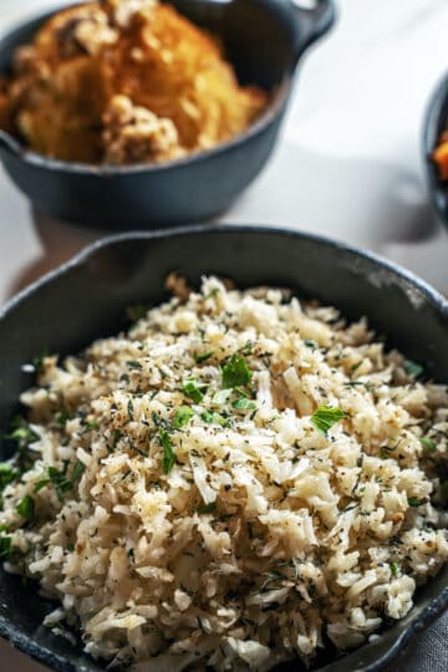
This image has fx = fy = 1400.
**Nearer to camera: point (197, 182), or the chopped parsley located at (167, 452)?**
The chopped parsley located at (167, 452) is closer.

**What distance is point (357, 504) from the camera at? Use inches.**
It's roughly 19.0 in from the lens.

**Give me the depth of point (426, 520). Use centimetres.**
The depth is 49.1 cm.

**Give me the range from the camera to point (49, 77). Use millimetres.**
I'd say 668 mm.

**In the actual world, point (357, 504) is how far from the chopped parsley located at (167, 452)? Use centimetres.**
6.8 cm

